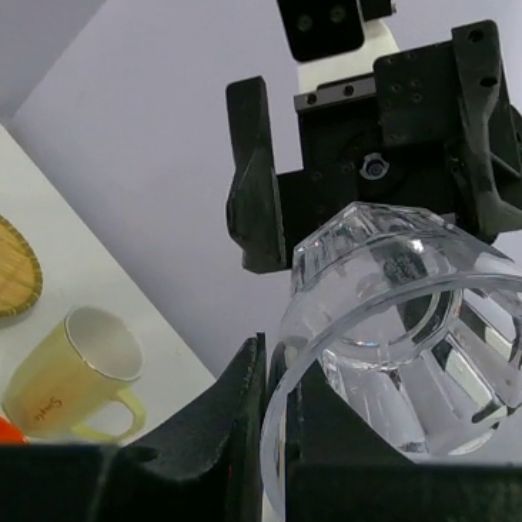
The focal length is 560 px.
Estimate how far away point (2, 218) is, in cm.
63.3
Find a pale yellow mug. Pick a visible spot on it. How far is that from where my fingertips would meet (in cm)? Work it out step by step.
Where the fingertips would meet: pixel (281, 351), depth ≈ 14.9 cm
Pale yellow mug: pixel (84, 367), depth ≈ 44.8 cm
Forward = object depth - fingertip depth = 44.8 - 14.9 = 29.9 cm
Right of the fingertips ≈ -17.0 cm
Down from the fingertips ≈ 4.9 cm
Total distance = sqrt(forward^2 + right^2 + down^2) = sqrt(29.9^2 + (-17.0)^2 + 4.9^2) = 34.7 cm
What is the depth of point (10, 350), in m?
0.547
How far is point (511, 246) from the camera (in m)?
0.744
